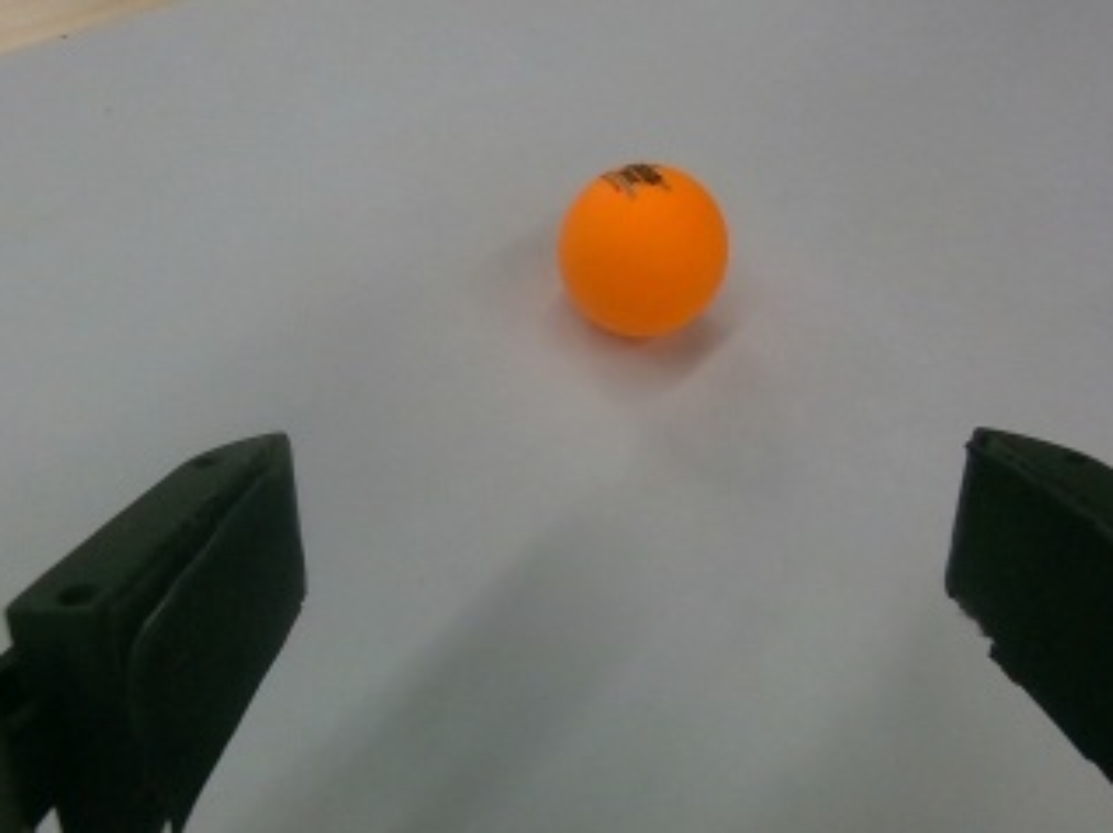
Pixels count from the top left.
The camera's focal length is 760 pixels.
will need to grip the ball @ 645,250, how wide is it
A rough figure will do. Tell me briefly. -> 38 mm, roughly.
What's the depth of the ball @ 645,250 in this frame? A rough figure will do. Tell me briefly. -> Roughly 165 mm from the viewpoint.
